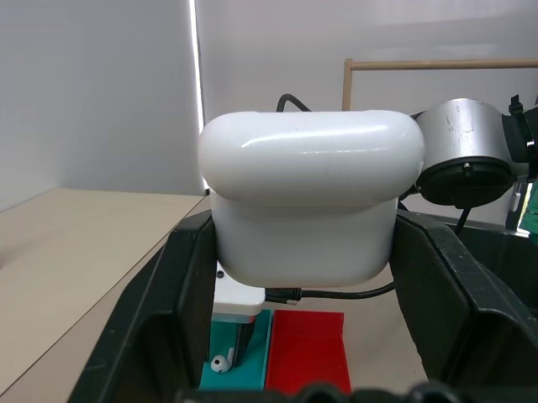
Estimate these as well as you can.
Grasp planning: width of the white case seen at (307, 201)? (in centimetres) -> 4.6
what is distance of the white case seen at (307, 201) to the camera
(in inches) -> 3.1
